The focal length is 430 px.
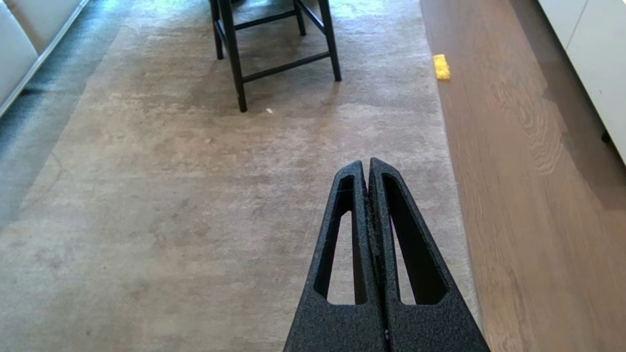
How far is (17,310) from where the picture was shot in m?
1.180

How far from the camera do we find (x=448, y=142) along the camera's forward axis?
1.461m

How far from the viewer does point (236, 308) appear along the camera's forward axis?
1131 millimetres

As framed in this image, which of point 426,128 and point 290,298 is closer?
point 290,298

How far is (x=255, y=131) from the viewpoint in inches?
61.72

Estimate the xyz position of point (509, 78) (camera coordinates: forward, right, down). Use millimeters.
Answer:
(1665, 778, -384)

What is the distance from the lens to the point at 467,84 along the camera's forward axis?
1.651 metres

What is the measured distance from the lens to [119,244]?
129.7cm

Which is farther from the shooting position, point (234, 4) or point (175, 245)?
point (234, 4)

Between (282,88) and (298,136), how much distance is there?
0.283m

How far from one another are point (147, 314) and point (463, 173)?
1.038m

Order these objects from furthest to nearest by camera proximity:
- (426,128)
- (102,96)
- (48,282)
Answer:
(102,96)
(426,128)
(48,282)

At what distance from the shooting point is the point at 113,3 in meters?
2.269

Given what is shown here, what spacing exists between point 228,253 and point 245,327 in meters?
0.234

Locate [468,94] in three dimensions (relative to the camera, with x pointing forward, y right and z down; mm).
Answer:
(1617, 594, -310)

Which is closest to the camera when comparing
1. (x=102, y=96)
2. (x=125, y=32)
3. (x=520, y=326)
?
(x=520, y=326)

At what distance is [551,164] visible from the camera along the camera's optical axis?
53.76 inches

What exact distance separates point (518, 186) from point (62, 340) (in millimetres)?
1388

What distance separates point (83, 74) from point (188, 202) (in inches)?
36.90

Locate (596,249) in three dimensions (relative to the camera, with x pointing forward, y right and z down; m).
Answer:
(1.155, 0.803, 0.208)

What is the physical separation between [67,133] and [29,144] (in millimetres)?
137

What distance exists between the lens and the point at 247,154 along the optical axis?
149.7 cm

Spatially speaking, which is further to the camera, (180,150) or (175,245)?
(180,150)
